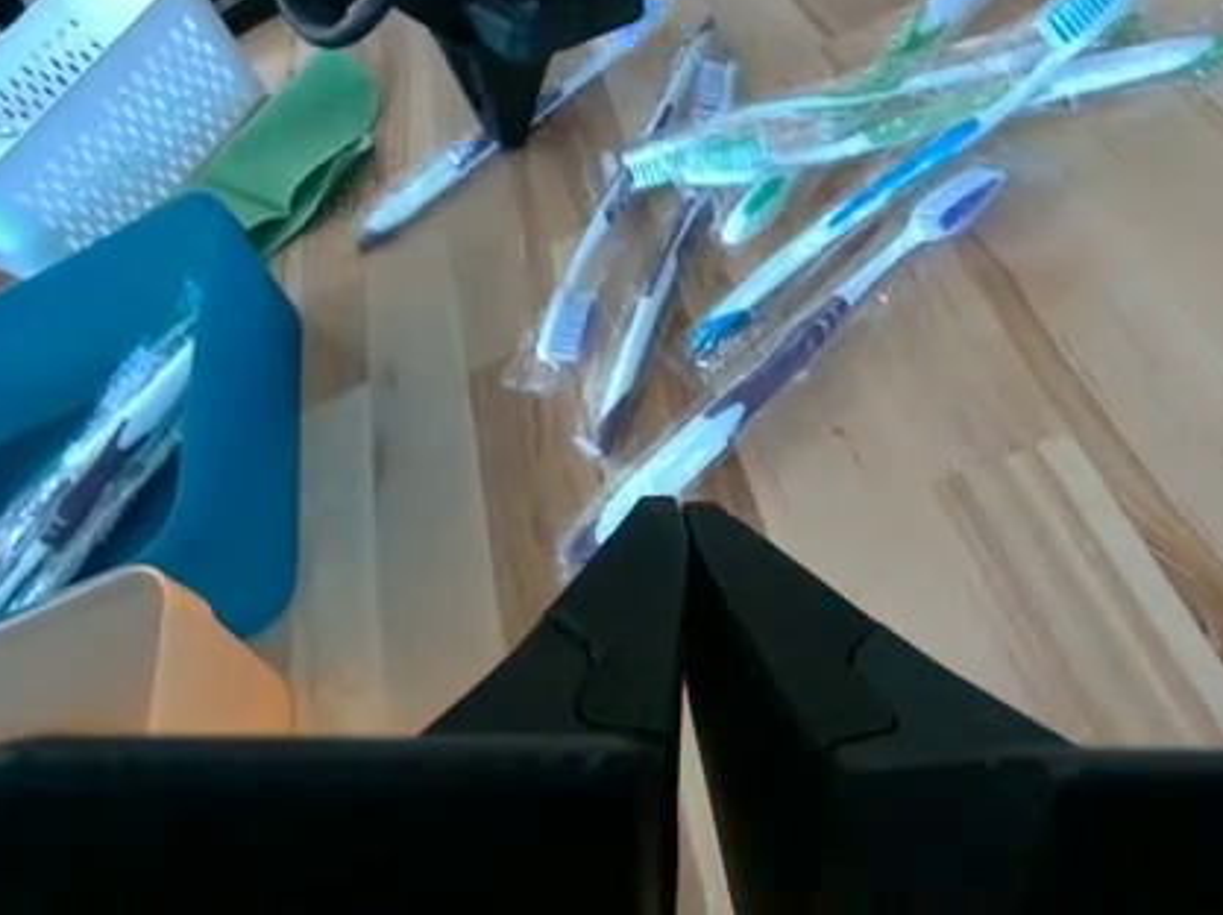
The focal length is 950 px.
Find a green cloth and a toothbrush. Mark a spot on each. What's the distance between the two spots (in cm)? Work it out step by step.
Green cloth: pixel (288, 156), depth ~ 50.1 cm
Toothbrush: pixel (693, 447), depth ~ 29.4 cm
Difference across the image ~ 23.8 cm
Depth difference = 50.1 - 29.4 = 20.7 cm
Total distance = sqrt(difference across the image**2 + depth difference**2) = sqrt(23.8**2 + 20.7**2) = 31.5 cm
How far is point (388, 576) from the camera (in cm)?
32.7
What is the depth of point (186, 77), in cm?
52.5
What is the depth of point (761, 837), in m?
0.073
